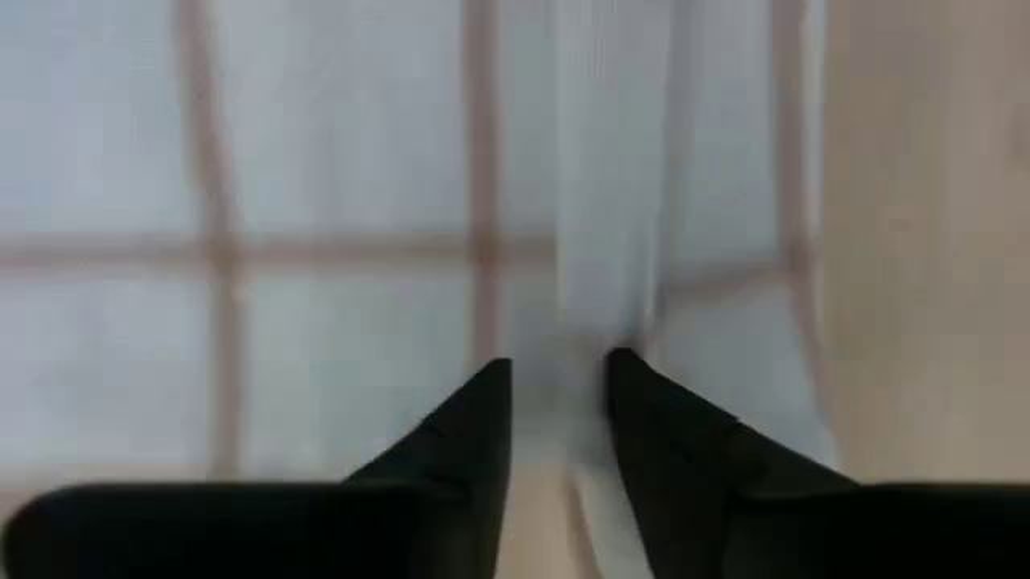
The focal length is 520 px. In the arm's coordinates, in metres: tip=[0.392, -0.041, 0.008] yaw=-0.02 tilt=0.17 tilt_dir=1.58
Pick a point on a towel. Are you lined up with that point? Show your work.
Towel: at (562, 348)
Going straight down, the gripper lands at: (563, 366)
Error right in the picture ≈ 0.000 m
Error up in the picture ≈ 0.005 m
Picture right, in the arm's axes = (cos(yaw), sin(yaw)) = (cos(-0.02), sin(-0.02)) = (1.000, -0.020)
Picture up, in the arm's axes = (-sin(yaw), cos(yaw)) = (0.020, 1.000)
Move = error right × picture right + error up × picture up = 0.000 × (1.000, -0.020) + 0.005 × (0.020, 1.000) = (0.000, 0.005) m
Target = tip + move = (0.392, -0.041) + (0.000, 0.005) = (0.392, -0.036) m
Length of the move = √(0.000² + 0.005²) = 0.005 m
Lined up (within 0.02 m)? 0.005 < 0.02, so yes
